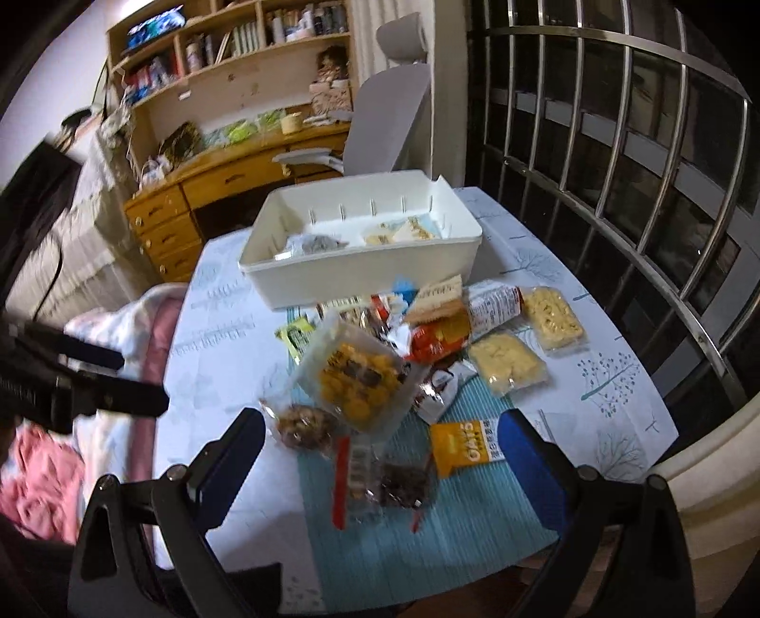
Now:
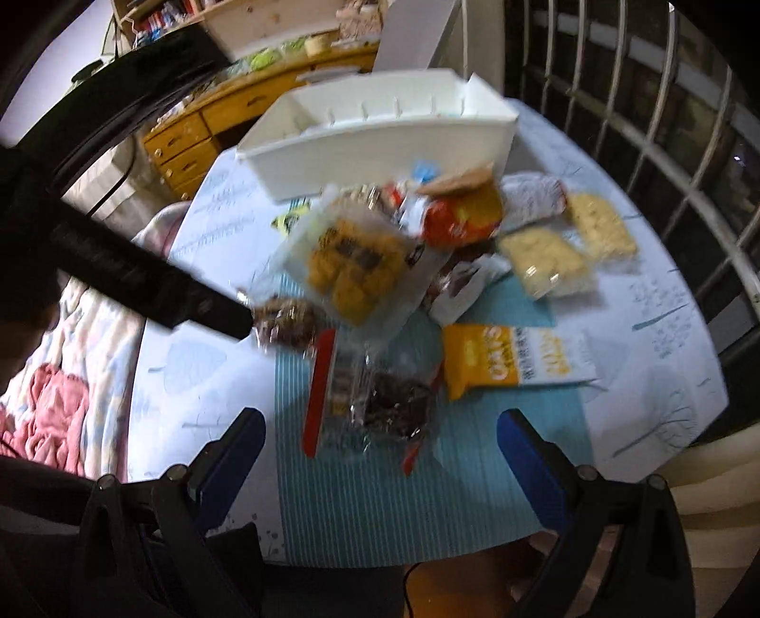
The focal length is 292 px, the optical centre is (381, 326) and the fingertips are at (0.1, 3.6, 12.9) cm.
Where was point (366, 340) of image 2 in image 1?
[373, 441]
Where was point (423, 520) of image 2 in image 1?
[430, 565]
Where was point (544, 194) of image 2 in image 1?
[504, 303]
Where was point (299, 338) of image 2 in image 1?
[318, 440]
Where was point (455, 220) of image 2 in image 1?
[434, 340]
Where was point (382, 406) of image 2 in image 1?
[391, 488]
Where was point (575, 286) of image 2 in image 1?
[529, 381]
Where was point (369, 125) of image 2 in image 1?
[356, 249]
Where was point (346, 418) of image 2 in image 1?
[364, 499]
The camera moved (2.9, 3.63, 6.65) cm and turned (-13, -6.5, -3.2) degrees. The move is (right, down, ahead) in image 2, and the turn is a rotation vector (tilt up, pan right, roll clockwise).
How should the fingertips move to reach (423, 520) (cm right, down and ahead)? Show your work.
In image 1: (430, 565)
Lens distortion: too large to triangulate
Depth: about 16.3 cm
Right of the camera: about 2.8 cm
Down from the camera: about 13.0 cm
Offset = (right, down, depth) - fingertips = (2.8, 13.0, 16.3) - (0.1, 3.6, 12.9) = (2.7, 9.4, 3.4) cm
If I closed now, would that point be between the fingertips? no
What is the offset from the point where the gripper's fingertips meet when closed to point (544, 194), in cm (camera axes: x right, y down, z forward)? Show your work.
In image 1: (504, 303)
Lens distortion: too large to triangulate
Depth: about 21.8 cm
Right of the camera: about 15.0 cm
Down from the camera: about -12.2 cm
Offset = (right, down, depth) - fingertips = (15.0, -12.2, 21.8) - (0.1, 3.6, 12.9) = (14.9, -15.8, 8.9) cm
If I closed now, would that point be between the fingertips? no
